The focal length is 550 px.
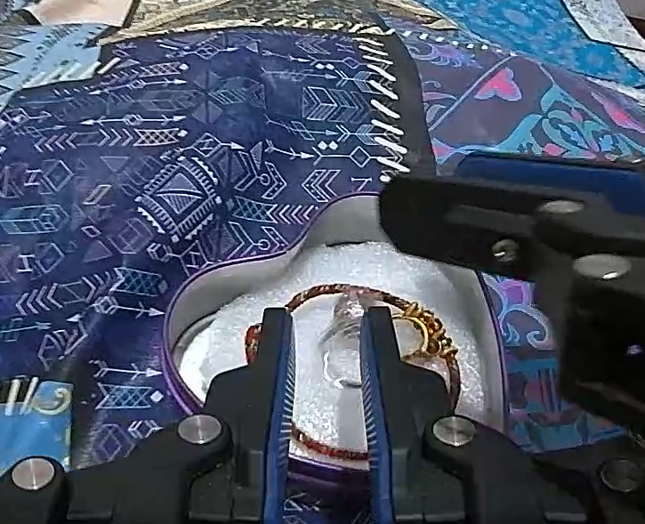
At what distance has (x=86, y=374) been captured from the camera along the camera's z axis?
161 millimetres

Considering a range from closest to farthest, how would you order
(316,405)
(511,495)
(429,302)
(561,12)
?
(511,495), (316,405), (429,302), (561,12)

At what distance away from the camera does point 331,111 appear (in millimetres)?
236

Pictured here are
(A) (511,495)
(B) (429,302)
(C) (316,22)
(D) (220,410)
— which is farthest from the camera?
(C) (316,22)

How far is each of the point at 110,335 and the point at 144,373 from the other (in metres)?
0.016

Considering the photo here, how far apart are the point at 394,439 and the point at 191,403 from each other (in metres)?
0.070

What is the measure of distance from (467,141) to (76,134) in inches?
6.77

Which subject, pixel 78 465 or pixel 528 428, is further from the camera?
pixel 528 428

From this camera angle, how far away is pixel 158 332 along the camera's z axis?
0.583 ft

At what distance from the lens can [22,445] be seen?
0.486ft

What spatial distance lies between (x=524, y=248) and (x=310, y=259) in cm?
9.4

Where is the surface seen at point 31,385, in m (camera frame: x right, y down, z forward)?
(-0.101, 0.046, 0.170)

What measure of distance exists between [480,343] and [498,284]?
57 millimetres

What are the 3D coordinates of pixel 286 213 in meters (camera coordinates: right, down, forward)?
(-0.014, -0.019, 0.214)

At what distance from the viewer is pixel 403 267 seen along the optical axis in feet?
0.596

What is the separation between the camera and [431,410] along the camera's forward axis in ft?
0.294

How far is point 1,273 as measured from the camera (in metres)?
0.177

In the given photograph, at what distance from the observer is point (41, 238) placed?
0.184m

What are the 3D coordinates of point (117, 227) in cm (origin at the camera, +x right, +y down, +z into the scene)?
(-7.2, -1.1, 18.3)

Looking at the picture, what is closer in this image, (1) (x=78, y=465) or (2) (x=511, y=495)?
(2) (x=511, y=495)

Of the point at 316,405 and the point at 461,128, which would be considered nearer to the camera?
the point at 316,405

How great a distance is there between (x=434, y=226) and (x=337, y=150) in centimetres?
12.7

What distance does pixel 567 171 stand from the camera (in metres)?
0.119
